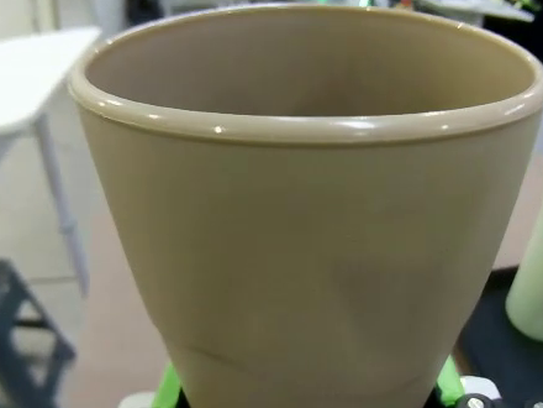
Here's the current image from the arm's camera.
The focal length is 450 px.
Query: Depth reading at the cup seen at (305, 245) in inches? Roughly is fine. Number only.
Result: 2
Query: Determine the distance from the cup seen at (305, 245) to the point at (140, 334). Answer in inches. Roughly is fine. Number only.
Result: 12
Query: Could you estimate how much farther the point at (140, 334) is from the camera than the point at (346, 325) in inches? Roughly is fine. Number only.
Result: 10
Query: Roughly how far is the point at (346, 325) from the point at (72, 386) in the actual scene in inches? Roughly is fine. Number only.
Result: 11
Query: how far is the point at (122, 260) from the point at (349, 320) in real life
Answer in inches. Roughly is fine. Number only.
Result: 14
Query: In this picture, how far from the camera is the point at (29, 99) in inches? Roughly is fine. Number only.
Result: 28
